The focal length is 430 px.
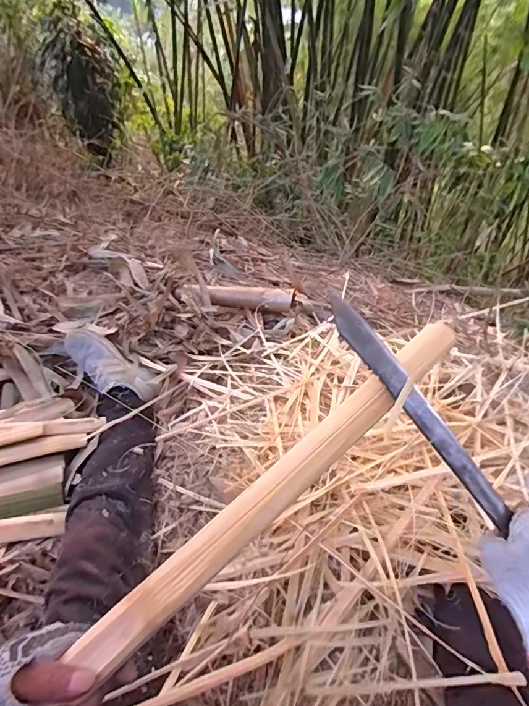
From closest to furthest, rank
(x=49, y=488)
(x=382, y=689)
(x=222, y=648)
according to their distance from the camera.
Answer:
(x=382, y=689) < (x=222, y=648) < (x=49, y=488)

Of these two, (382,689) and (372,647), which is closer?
(382,689)

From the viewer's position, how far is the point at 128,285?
4.545ft

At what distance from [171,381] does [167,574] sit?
66.2 centimetres

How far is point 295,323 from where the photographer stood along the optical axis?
4.170ft

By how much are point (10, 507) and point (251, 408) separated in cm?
48.6

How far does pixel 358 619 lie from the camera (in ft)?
2.209

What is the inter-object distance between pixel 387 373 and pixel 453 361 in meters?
0.704

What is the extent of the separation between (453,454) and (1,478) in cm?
78.2

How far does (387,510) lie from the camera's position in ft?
2.429

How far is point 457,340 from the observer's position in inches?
43.56

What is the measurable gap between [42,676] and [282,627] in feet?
1.490

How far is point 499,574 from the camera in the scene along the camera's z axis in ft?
1.369

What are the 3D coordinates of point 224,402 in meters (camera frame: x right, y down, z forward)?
(-0.089, 0.110, 0.964)

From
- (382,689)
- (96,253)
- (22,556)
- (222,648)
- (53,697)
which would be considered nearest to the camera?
(53,697)

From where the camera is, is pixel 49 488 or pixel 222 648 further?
pixel 49 488

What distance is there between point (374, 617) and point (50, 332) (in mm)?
976

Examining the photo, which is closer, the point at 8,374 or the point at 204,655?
the point at 204,655

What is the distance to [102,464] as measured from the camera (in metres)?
0.810

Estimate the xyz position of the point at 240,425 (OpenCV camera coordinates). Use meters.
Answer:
(-0.050, 0.153, 0.912)

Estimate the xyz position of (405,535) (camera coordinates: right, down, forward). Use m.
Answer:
(0.233, 0.301, 0.713)

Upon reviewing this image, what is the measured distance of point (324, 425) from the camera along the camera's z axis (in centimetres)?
44.4

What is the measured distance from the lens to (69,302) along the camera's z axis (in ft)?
3.993
